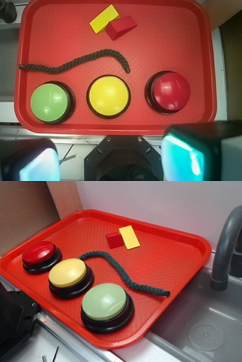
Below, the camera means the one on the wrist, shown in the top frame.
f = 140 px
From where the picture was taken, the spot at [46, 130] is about 26.9 cm away.
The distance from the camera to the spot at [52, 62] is 29.3 cm.
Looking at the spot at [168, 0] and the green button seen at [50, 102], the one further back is the spot at [168, 0].
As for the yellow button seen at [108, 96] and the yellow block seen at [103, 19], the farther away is the yellow block.
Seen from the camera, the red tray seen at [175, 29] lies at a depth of 32.5 cm.
